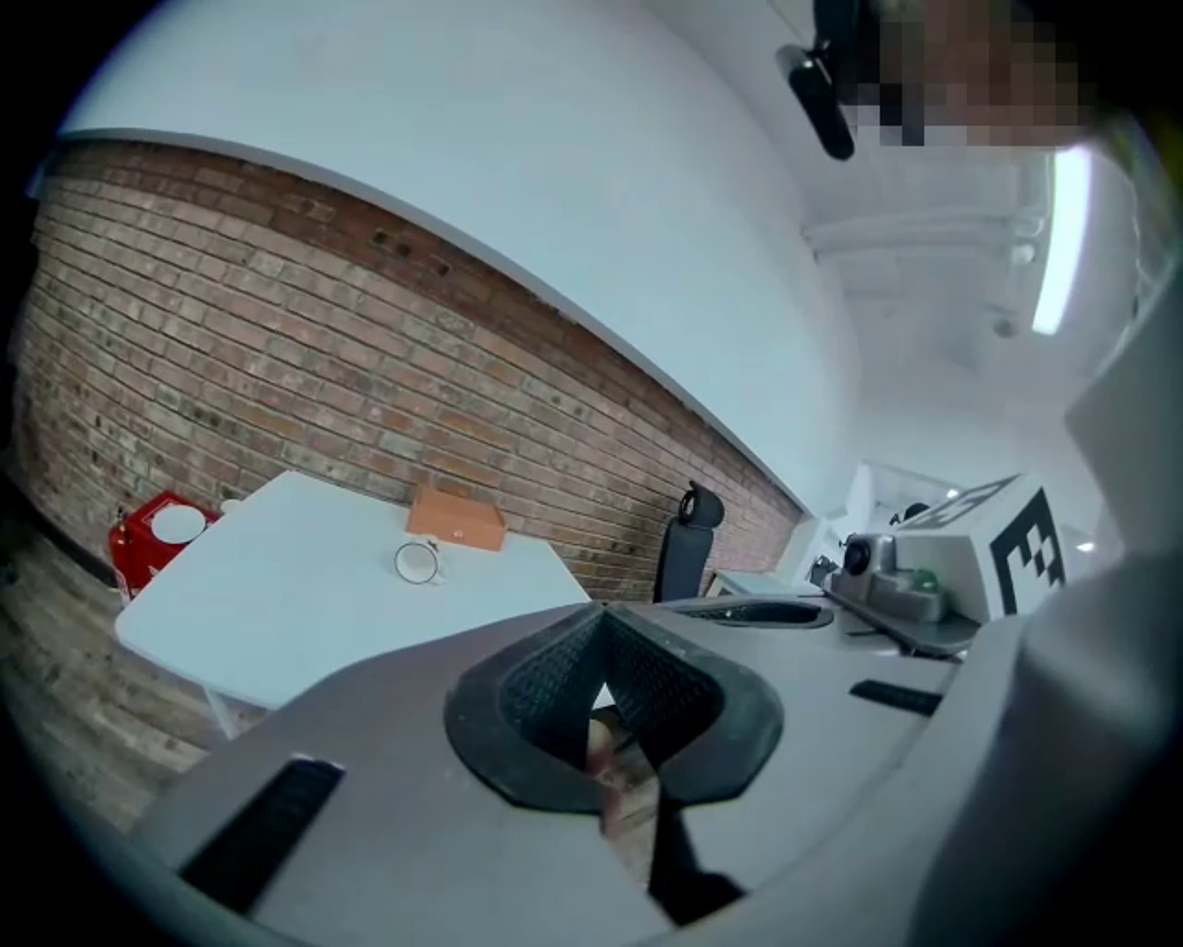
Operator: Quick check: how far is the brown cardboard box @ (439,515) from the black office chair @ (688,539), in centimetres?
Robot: About 81.4 centimeters.
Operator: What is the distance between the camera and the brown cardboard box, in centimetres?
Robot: About 58.5 centimeters.
